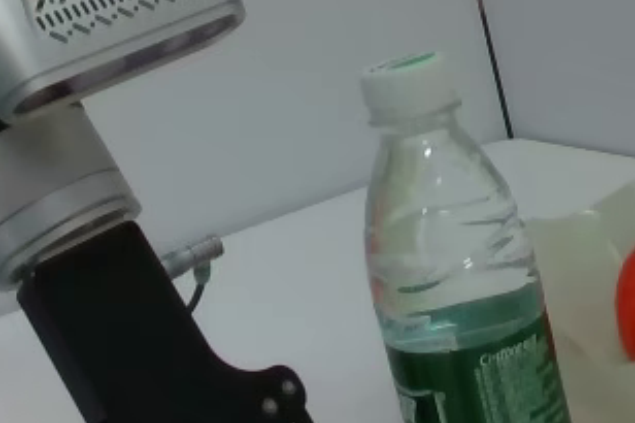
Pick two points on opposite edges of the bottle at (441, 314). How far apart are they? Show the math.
Real size: about 5.8 cm
Endpoints: (380, 328), (543, 292)
Size in the image = sqrt((543 - 380)^2 + (328 - 292)^2) = 167 px
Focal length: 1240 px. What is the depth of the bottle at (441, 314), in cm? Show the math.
Depth = focal length * real size / size in the image = 1240 * 5.8 / 167 = 43.1 cm
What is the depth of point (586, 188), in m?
0.86
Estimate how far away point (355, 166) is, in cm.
100.3
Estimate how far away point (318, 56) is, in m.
0.98
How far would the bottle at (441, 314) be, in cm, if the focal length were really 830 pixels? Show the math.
Depth = focal length * real size / size in the image = 830 * 5.8 / 167 = 28.8 cm
